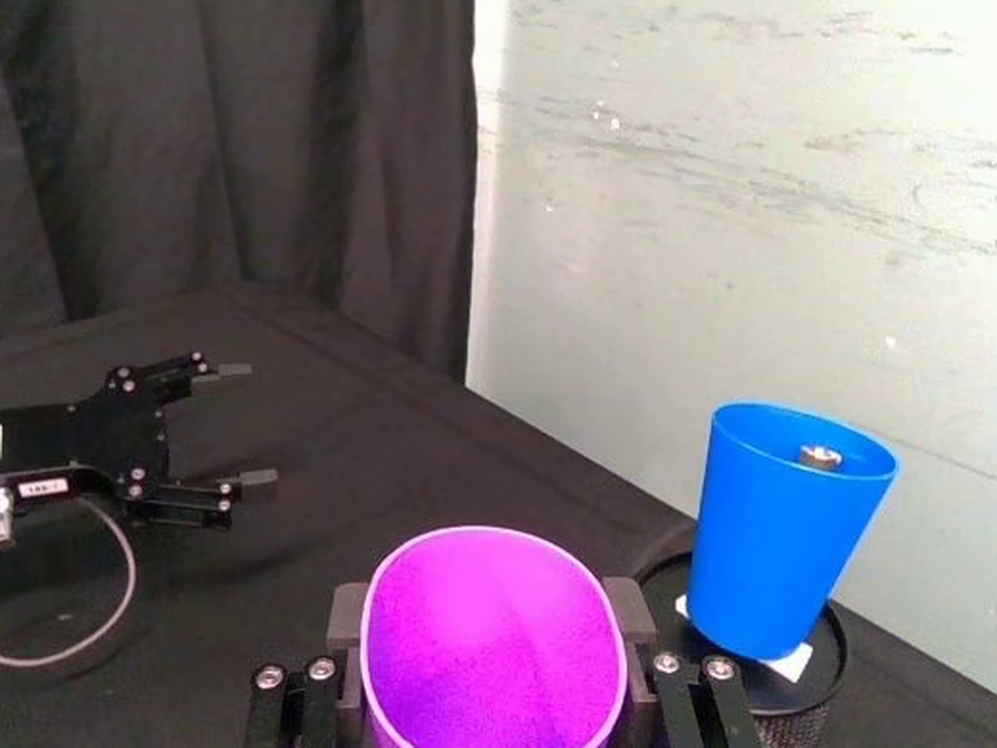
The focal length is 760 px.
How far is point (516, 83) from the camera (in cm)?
90.3
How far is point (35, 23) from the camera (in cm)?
67.7
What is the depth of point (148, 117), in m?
0.77
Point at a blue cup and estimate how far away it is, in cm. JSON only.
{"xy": [783, 518], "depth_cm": 25.4}
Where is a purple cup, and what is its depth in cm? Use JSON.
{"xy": [493, 643], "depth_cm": 16.5}
